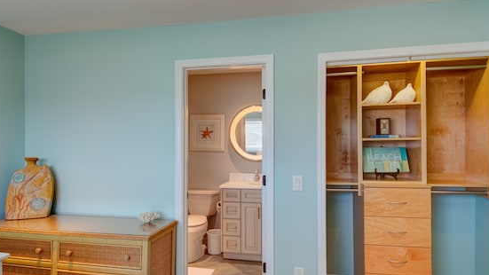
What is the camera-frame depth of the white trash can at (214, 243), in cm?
358.0
